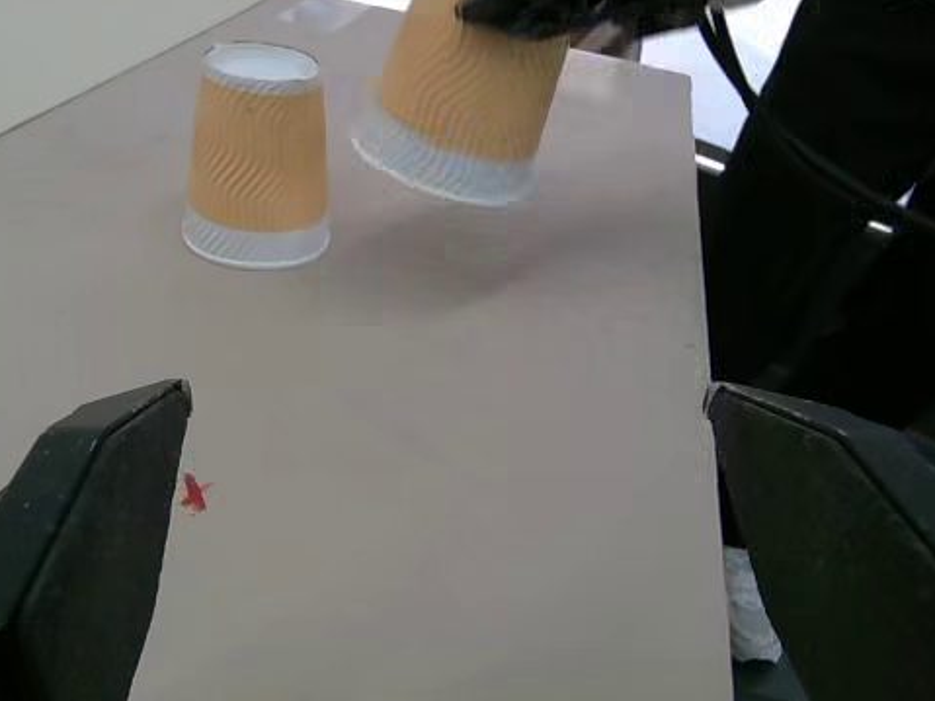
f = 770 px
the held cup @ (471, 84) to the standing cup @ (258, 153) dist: 0.096 m
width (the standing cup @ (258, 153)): 0.061 m
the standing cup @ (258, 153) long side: 0.101 m
